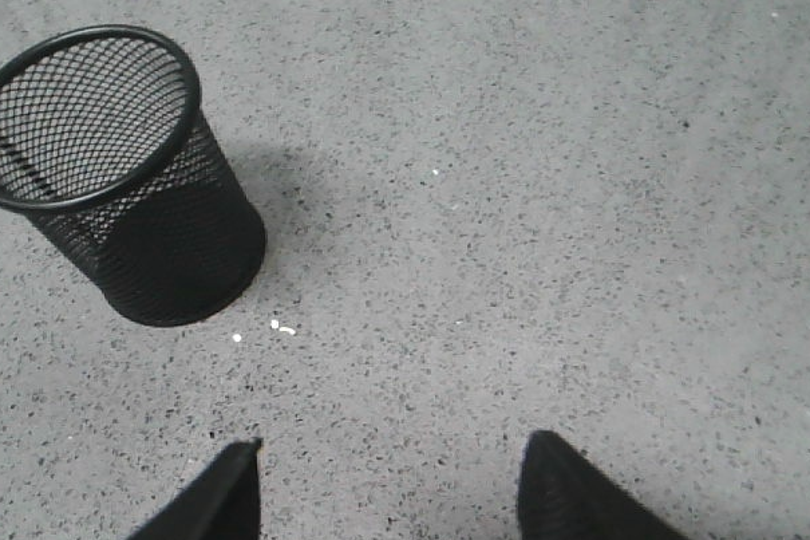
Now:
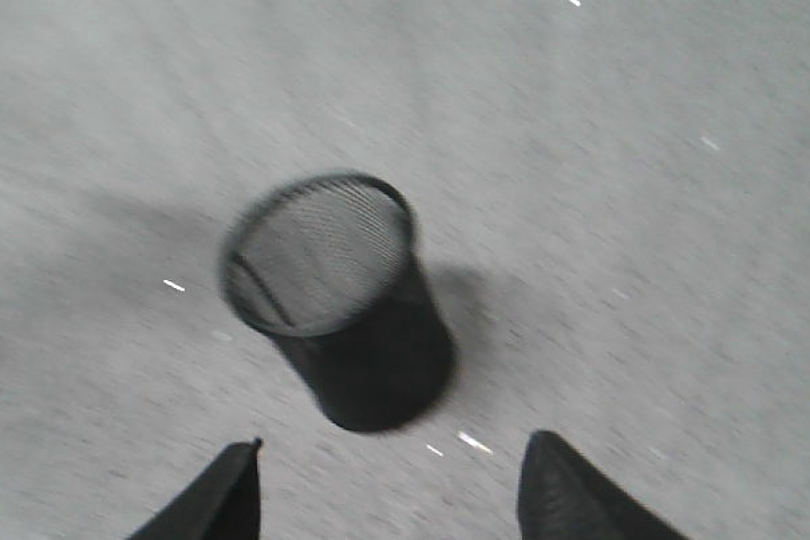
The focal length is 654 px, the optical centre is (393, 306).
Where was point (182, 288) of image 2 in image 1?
out of view
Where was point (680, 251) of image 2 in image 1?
[496, 129]
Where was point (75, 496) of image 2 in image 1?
out of view
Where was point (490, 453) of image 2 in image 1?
[297, 338]
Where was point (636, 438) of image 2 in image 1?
[444, 315]
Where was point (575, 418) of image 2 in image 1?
[385, 298]
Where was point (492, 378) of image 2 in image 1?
[302, 261]
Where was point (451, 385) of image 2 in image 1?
[259, 270]
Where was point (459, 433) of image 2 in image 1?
[262, 317]
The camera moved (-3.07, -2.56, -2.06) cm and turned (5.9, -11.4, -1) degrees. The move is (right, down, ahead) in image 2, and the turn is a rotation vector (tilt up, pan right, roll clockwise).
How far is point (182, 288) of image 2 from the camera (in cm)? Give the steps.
In image 1: out of view, so can't triangulate
Estimated depth ≈ 42.8 cm
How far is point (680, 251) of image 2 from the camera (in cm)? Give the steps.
In image 1: (496, 129)
Lens distortion: small
Without the rotation = (496, 129) rotated by (-5.9, 11.4, 1) degrees = (634, 195)
Parallax in y = 195 - 251 = -56 px
Pixels from centre = 195 - 306 = -111 px
Depth = (focal length × move down - pixels from centre × move ahead) / parallax = (654 × (-2.56) - (-111) × (-2.06)) / (-56) = (-1674.24 - 228.66) / (-56) = -1902.9 / (-56) = 34.0 cm
